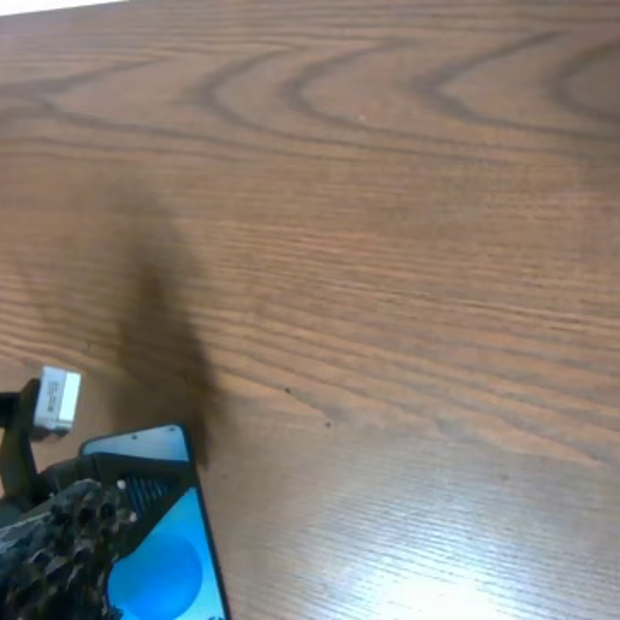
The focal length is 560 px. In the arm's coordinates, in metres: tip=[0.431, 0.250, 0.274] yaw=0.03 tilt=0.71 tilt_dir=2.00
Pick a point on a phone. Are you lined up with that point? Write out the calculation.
Phone: at (164, 586)
Spot straight below the gripper: (512, 454)
Offset right in the picture ≈ -0.212 m
Offset up in the picture ≈ -0.083 m
Picture right, in the arm's axes = (cos(yaw), sin(yaw)) = (cos(0.03), sin(0.03)) = (1.000, 0.030)
Picture up, in the arm's axes = (-sin(yaw), cos(yaw)) = (-0.030, 1.000)
Move = offset right * picture right + offset up * picture up = -0.212 * (1.000, 0.030) + (-0.083) * (-0.030, 1.000) = (-0.210, -0.089) m
Goal = tip + move = (0.431, 0.250) + (-0.210, -0.089) = (0.221, 0.161) m
Length of the move = sqrt((-0.210)^2 + (-0.089)^2) = 0.228 m
Lined up (within 0.02 m)? 0.228 >= 0.02, so no
